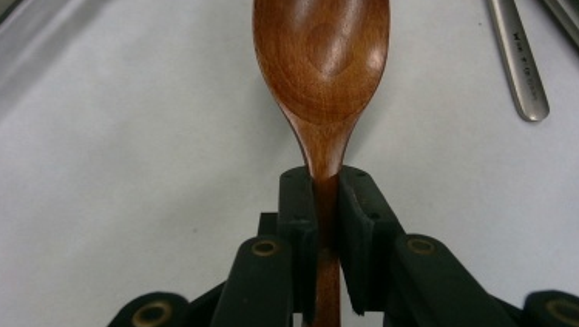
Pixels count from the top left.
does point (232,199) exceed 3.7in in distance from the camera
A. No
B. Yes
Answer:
B
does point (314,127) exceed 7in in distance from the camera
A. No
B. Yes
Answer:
A
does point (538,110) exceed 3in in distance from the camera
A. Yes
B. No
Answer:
A
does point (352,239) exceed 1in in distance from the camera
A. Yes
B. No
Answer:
A
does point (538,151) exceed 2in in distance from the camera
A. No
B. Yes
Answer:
B
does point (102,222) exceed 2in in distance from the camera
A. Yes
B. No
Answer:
A
